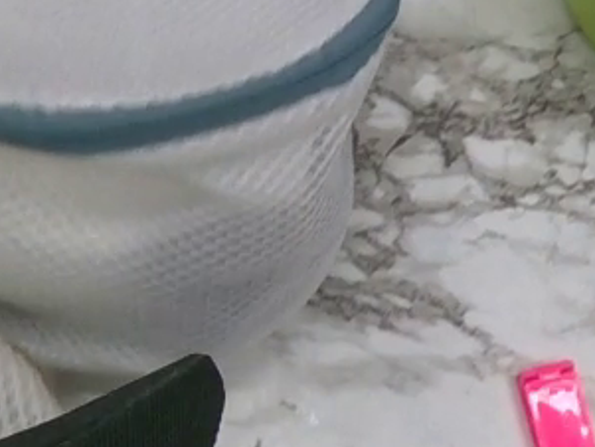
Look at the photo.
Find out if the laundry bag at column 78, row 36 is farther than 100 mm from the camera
yep
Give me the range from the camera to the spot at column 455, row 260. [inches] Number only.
14.3
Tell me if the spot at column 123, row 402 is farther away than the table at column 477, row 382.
nope
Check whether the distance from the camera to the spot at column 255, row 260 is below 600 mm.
yep
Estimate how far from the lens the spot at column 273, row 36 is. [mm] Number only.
238
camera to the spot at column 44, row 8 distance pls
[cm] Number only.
25.8
